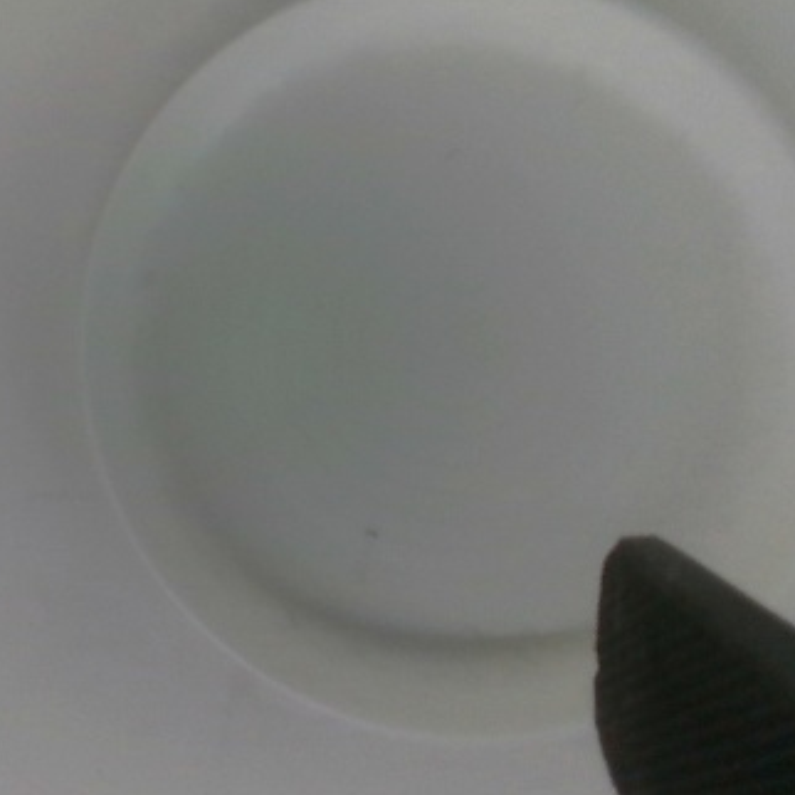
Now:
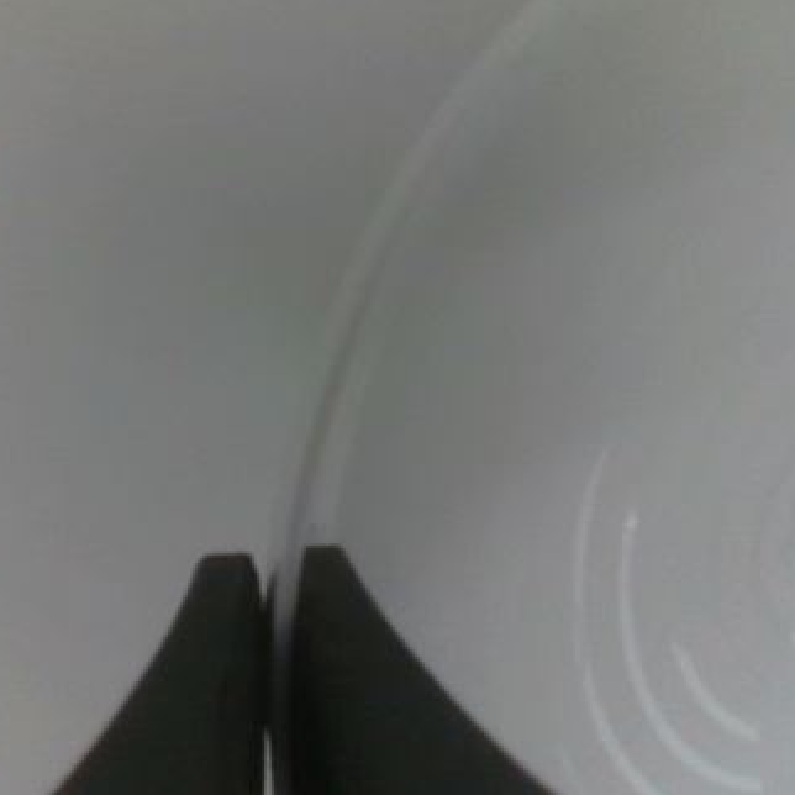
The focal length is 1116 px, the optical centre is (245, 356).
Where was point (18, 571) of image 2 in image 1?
out of view
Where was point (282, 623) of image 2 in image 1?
on the gripper
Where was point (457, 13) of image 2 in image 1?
out of view
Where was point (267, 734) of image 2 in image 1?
on the gripper
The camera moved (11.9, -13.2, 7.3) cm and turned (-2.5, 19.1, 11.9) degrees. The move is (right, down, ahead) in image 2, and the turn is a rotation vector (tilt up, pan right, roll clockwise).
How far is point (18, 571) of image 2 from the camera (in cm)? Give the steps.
In image 1: out of view, so can't triangulate
Depth by eye ≈ 25.3 cm
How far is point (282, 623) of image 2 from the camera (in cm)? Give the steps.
In image 1: it moves with the camera, so can't triangulate
Depth by eye ≈ 11.2 cm
